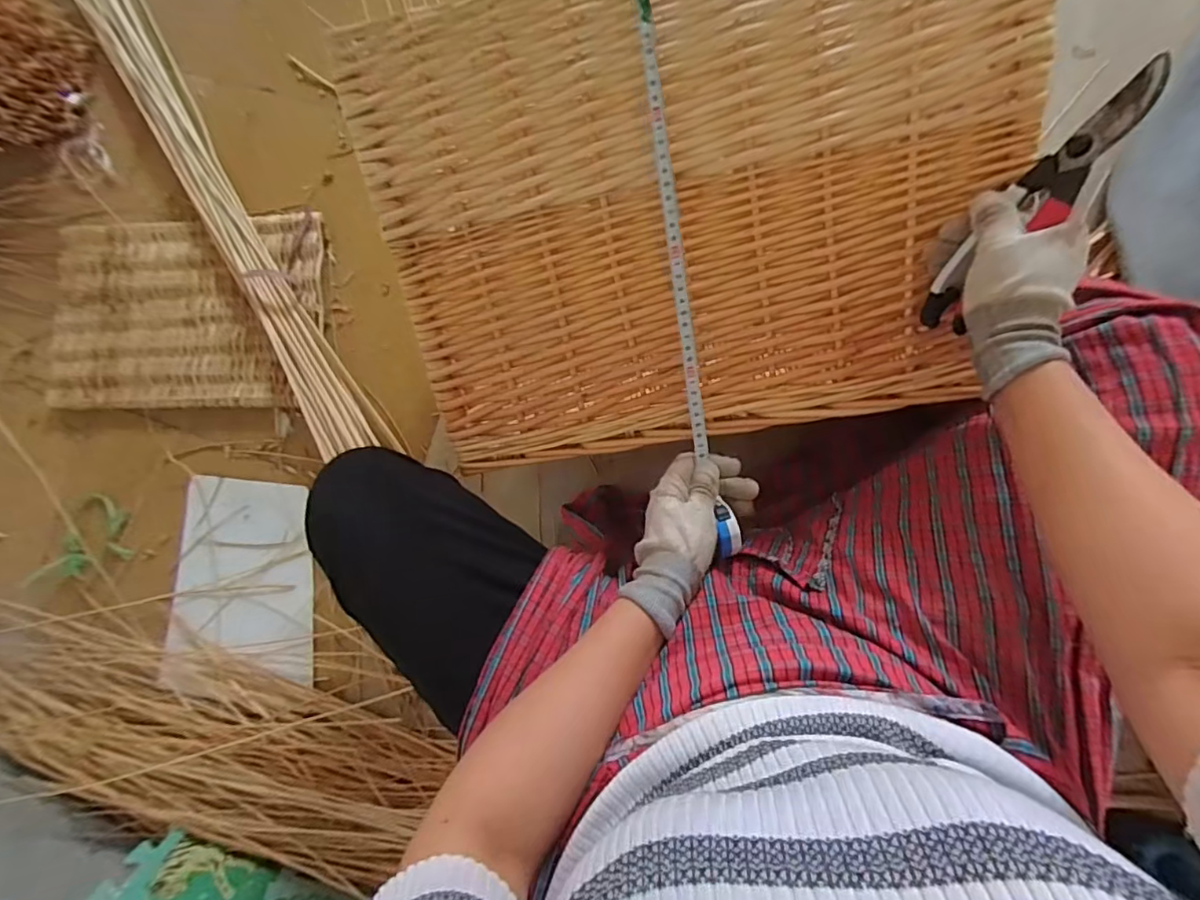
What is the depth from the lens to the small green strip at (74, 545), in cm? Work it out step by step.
Opposite edges: (100, 493), (38, 582)
Real span across the line of sight ≈ 18.0 cm
Span in the image = √((100 − 38)² + (582 − 493)²) = 108 px
Focal length ≈ 560 px
Distance = focal length × real span ÷ span in the image = 560 × 18.0 ÷ 108 = 93.3 cm
